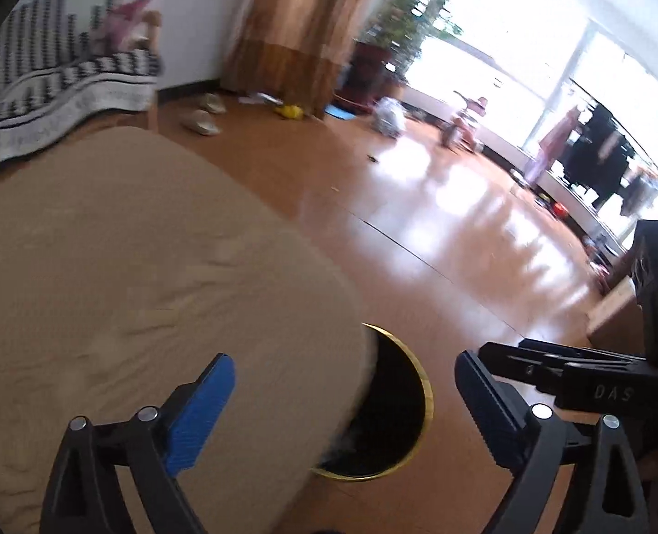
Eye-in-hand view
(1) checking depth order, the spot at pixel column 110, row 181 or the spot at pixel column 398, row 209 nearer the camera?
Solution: The spot at pixel column 110, row 181
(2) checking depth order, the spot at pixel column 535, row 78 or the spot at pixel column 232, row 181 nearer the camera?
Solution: The spot at pixel column 232, row 181
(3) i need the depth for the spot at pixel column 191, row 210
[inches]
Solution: 9.5 in
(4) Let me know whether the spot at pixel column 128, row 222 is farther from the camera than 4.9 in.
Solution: Yes
